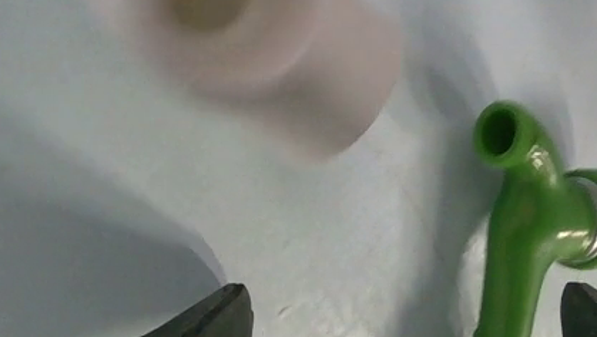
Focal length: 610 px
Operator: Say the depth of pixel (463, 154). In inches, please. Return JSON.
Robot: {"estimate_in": 7.6}
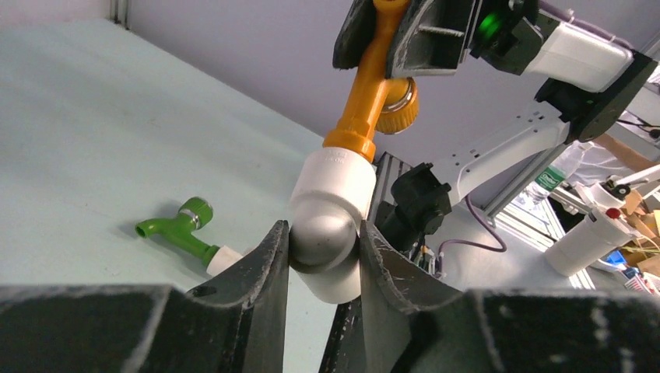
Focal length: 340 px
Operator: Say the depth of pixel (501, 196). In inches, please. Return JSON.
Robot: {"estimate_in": 32.2}
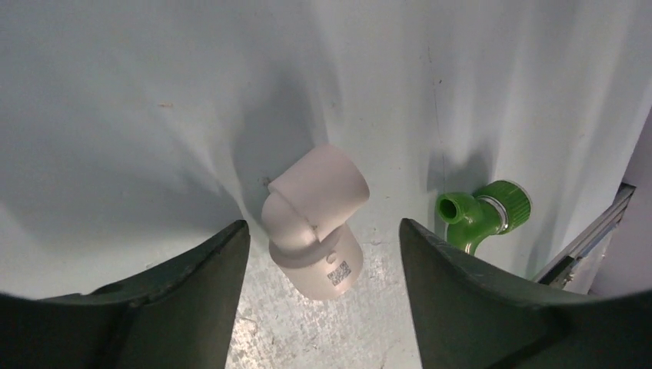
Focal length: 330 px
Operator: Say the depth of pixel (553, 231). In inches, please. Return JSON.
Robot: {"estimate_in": 16.7}
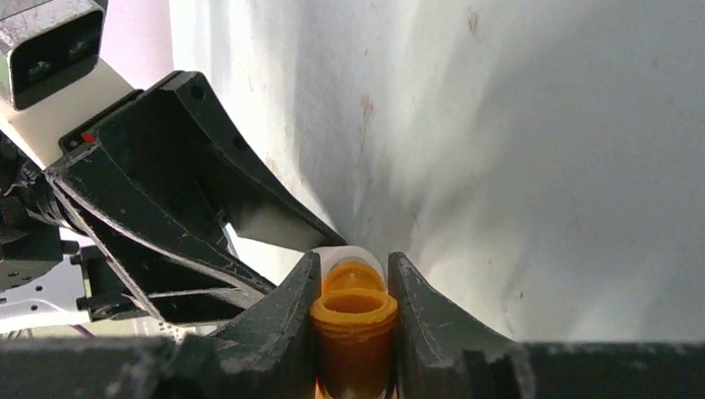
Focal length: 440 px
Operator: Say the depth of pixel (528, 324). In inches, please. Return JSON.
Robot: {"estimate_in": 5.3}
